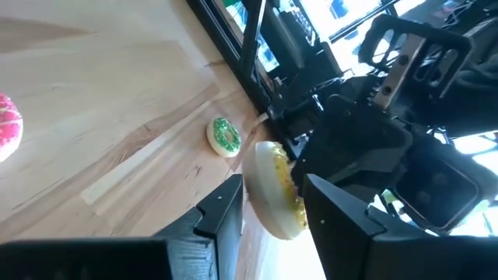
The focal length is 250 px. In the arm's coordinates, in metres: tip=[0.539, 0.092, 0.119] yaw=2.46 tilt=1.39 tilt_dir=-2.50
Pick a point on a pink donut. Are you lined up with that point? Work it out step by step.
Pink donut: pixel (11, 117)
Going straight down, the gripper lands at: (261, 192)
Error right in the picture ≈ -0.090 m
Error up in the picture ≈ 0.031 m
Picture right, in the arm's axes = (cos(yaw), sin(yaw)) = (cos(2.46), sin(2.46)) = (-0.777, 0.630)
Picture up, in the arm's axes = (-sin(yaw), cos(yaw)) = (-0.630, -0.777)
Move = error right × picture right + error up × picture up = -0.090 × (-0.777, 0.630) + 0.031 × (-0.630, -0.777) = (0.050, -0.081) m
Goal = tip + move = (0.539, 0.092) + (0.050, -0.081) = (0.589, 0.011) m
Distance to move = √(0.050² + (-0.081)²) = 0.095 m
Lined up (within 0.02 m)? 0.095 ≥ 0.02, so no
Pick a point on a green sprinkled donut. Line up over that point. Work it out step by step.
Green sprinkled donut: pixel (223, 135)
Going straight down, the gripper lands at: (261, 192)
Error right in the picture ≈ 0.049 m, ignoring height (the point only appears left of the landing spot because of the viewpoint)
Error up in the picture ≈ 0.159 m
Picture right, in the arm's axes = (cos(yaw), sin(yaw)) = (cos(2.46), sin(2.46)) = (-0.777, 0.630)
Picture up, in the arm's axes = (-sin(yaw), cos(yaw)) = (-0.630, -0.777)
Move = error right × picture right + error up × picture up = 0.049 × (-0.777, 0.630) + 0.159 × (-0.630, -0.777) = (-0.138, -0.093) m
Goal = tip + move = (0.539, 0.092) + (-0.138, -0.093) = (0.401, -0.001) m
Distance to move = √((-0.138)² + (-0.093)²) = 0.166 m
Lined up to begin with (within 0.02 m)? 0.166 ≥ 0.02, so no
